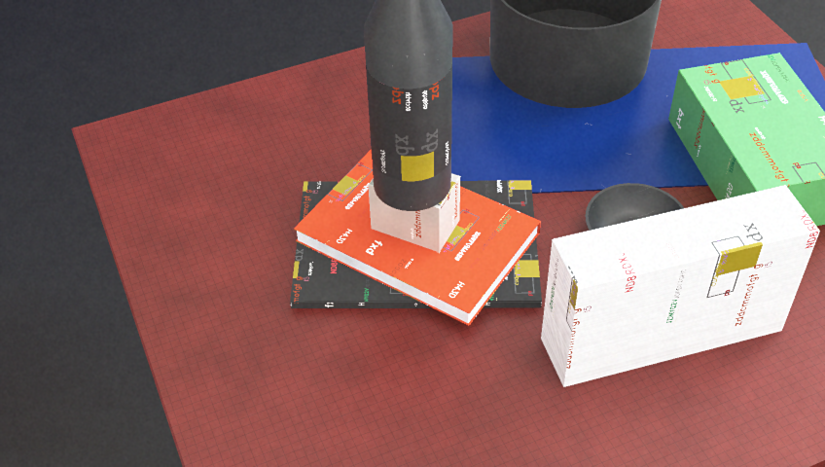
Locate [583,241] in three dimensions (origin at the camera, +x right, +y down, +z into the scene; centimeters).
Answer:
(14.8, 0.7, 92.9)

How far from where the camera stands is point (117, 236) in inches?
44.87

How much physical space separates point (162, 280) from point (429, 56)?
1.277 feet

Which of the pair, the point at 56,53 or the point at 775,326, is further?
the point at 56,53

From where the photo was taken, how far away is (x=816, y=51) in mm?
2329

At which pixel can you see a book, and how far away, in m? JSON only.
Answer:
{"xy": [416, 267], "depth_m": 1.062}

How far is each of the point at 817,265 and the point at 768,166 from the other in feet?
0.37

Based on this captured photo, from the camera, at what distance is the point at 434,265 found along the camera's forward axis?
41.86 inches

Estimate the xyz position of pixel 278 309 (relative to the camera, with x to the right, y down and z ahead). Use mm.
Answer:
(-133, 76, 1068)

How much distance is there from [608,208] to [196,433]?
19.03 inches

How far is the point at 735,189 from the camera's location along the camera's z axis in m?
1.11

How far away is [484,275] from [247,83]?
0.44 metres

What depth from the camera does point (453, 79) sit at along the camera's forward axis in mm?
1305

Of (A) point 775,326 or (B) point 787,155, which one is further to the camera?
(B) point 787,155

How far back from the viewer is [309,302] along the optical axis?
1.06 meters

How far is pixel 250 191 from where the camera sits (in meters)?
1.18

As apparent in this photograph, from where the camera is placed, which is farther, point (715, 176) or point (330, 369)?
point (715, 176)

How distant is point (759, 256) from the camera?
0.94 metres
